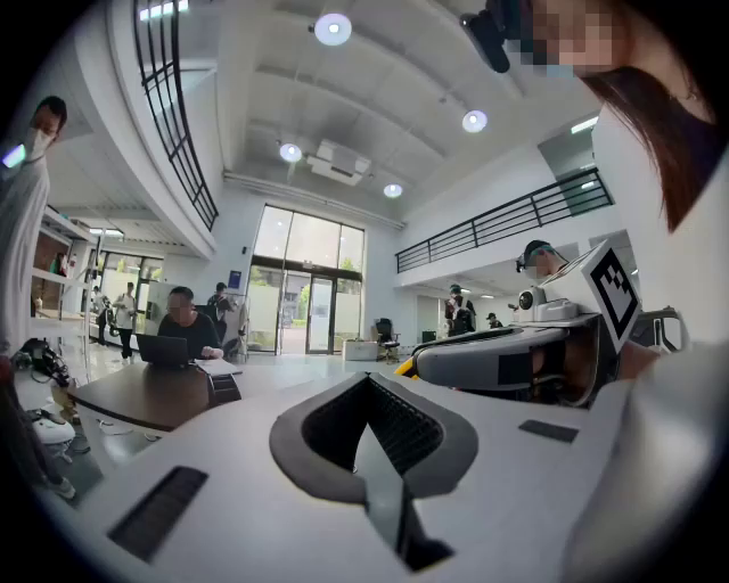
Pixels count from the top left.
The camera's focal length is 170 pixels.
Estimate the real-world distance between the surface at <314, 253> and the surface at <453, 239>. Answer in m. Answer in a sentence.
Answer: Taking depth into account, the surface at <314, 253> and the surface at <453, 239> are 3.97 m apart.
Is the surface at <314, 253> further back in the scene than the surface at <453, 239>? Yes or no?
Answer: yes
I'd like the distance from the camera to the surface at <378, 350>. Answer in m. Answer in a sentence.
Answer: Measured from the camera, the surface at <378, 350> is 4.76 m away.
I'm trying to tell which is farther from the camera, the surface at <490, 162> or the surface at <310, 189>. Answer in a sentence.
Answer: Seen from the camera, of the surface at <490, 162> and the surface at <310, 189> the further one is the surface at <310, 189>.
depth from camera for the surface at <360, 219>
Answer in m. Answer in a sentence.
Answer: Looking through the camera, the surface at <360, 219> is about 5.75 m away.
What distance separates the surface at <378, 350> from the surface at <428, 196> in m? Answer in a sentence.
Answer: As the crow flies, the surface at <378, 350> to the surface at <428, 196> is 5.07 m.
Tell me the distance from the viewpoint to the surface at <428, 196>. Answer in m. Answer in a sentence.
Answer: In this image, the depth of the surface at <428, 196> is roughly 5.01 m.
